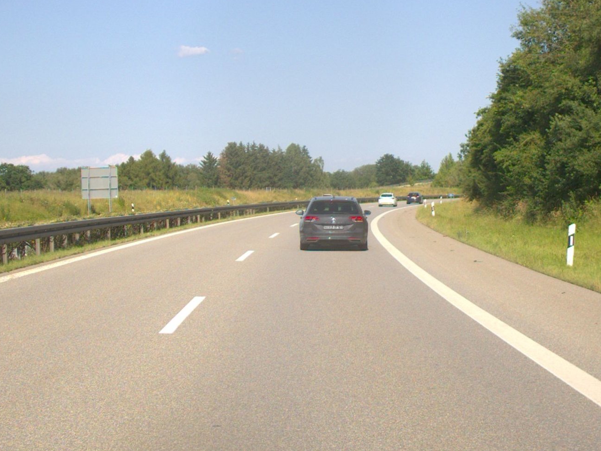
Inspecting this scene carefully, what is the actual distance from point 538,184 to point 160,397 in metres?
59.0

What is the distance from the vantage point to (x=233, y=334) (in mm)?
16799

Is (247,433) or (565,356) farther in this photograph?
(565,356)

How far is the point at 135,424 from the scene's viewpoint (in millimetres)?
10256

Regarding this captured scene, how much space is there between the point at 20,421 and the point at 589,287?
16.5 m

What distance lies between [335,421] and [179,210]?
170 feet

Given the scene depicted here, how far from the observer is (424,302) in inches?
855

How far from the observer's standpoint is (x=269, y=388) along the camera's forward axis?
12238 millimetres

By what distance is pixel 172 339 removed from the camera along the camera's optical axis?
16108 millimetres

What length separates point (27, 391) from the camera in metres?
11.9

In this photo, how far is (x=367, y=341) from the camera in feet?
53.1

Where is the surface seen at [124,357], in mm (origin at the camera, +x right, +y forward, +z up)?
(-1592, 14284, -1186)

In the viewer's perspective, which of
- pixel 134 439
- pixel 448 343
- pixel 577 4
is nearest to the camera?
pixel 134 439

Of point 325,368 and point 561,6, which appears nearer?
point 325,368

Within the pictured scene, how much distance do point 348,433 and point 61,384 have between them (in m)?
3.09

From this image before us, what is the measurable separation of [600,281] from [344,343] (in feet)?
35.7

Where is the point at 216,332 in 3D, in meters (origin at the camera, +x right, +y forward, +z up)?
(-0.90, 16.99, -1.14)

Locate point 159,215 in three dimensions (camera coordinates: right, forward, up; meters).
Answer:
(-5.01, 56.17, 0.37)

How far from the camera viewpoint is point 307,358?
1446 cm

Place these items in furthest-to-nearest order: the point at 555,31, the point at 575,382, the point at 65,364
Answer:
1. the point at 555,31
2. the point at 65,364
3. the point at 575,382

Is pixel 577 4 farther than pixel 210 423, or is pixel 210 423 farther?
pixel 577 4

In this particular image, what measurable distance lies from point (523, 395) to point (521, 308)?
894cm

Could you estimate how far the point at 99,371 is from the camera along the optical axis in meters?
13.3
